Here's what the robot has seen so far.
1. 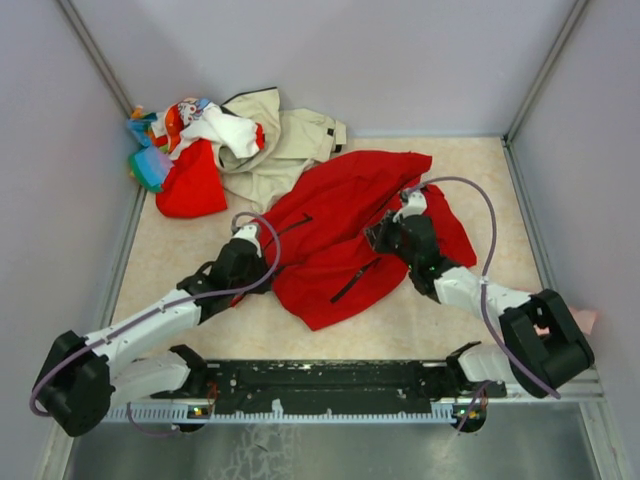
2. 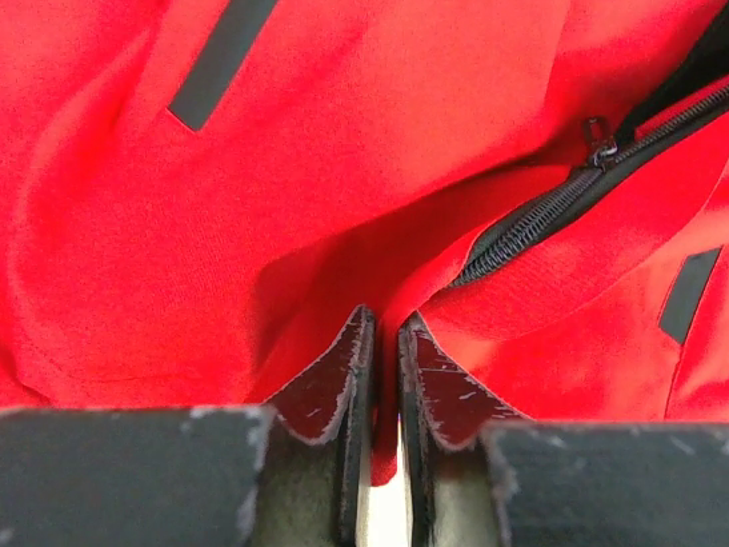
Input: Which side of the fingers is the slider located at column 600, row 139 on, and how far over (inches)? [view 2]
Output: 2.8 inches to the right, approximately.
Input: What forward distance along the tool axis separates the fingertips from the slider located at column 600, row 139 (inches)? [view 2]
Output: Around 2.4 inches forward.
